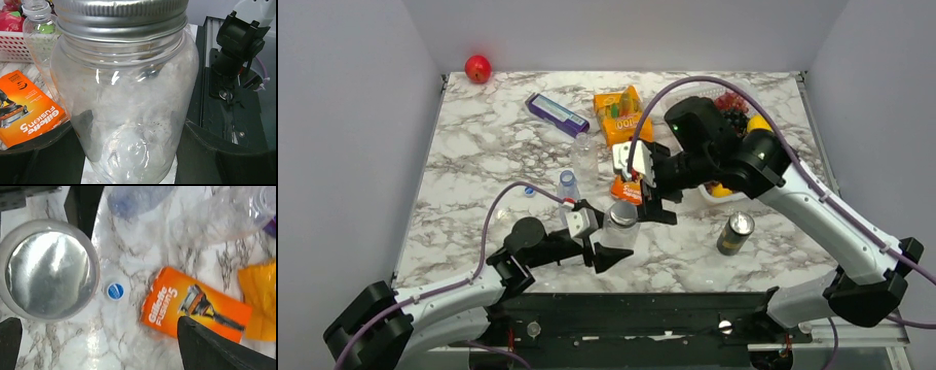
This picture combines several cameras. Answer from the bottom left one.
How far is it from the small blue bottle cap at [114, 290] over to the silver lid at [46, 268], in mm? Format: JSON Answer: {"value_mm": 272}
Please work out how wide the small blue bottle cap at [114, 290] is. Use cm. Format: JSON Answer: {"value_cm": 2.7}
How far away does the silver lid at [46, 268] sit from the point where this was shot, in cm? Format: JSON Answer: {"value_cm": 15.8}
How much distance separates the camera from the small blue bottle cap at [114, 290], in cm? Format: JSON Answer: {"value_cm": 42.6}
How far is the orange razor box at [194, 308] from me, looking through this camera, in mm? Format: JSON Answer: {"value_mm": 448}
